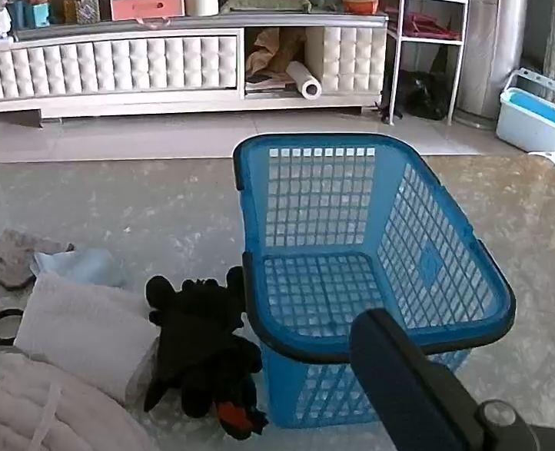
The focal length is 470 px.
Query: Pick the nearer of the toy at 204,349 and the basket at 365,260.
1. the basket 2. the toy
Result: 2
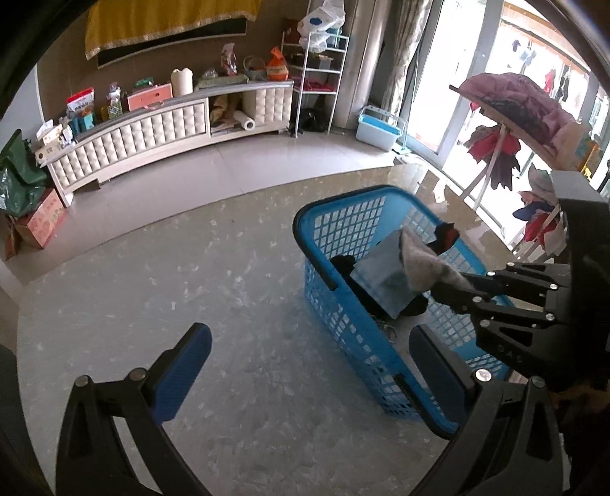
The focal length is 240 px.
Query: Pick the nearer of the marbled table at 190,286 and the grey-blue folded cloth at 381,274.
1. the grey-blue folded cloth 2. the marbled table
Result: 1
